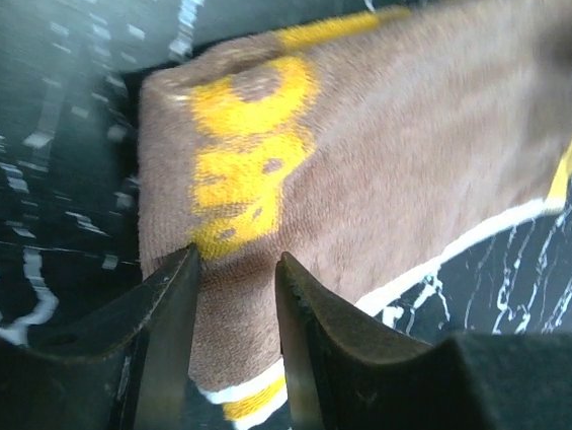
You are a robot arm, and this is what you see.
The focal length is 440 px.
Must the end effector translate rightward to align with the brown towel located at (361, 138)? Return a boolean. true
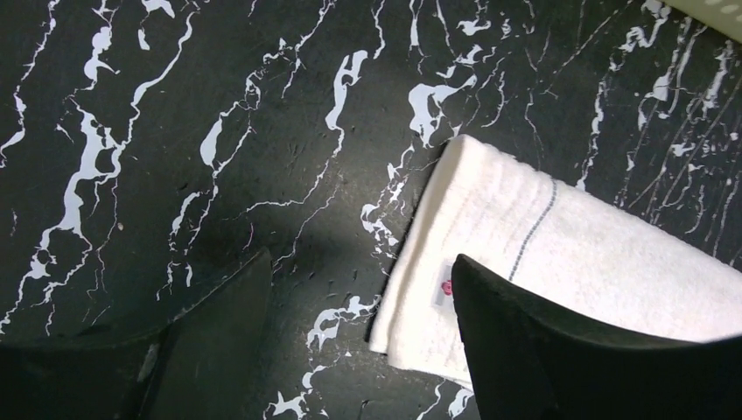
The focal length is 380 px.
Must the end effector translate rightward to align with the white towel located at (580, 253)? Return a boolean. true
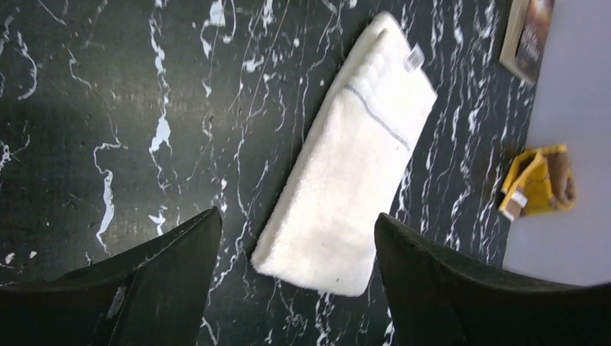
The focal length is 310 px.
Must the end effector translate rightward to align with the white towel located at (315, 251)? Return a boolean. true
